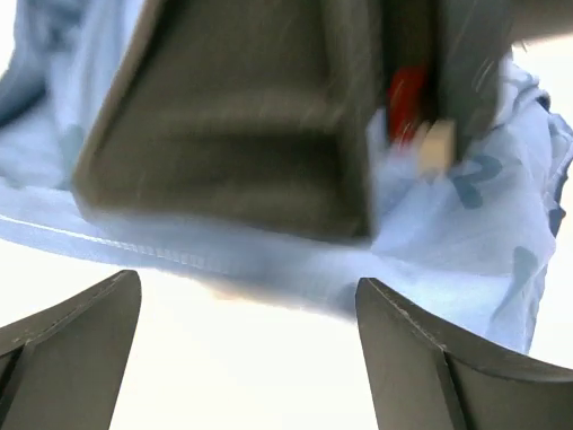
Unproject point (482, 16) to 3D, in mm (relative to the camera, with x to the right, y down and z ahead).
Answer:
(35, -35, 80)

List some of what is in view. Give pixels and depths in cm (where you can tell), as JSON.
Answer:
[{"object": "blurred dark housing", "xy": [241, 108], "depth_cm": 9.1}, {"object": "bunched denim-blue printed fabric pillowcase", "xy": [456, 233]}]

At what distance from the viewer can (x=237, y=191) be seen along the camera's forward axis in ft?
0.325

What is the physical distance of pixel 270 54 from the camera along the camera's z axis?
8.6cm

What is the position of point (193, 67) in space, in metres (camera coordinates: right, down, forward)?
(-0.020, -0.031, 0.092)

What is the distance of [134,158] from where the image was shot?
10.4 centimetres

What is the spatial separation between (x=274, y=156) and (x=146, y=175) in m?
0.034

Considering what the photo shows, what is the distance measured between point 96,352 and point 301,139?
7.5cm

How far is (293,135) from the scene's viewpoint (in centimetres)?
9.0

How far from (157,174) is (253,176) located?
0.025 meters

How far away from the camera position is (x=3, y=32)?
28.2 centimetres

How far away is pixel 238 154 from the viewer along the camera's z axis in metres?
0.095

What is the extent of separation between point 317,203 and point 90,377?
0.072 m

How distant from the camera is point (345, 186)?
9.0cm

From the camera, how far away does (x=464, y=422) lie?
68 mm
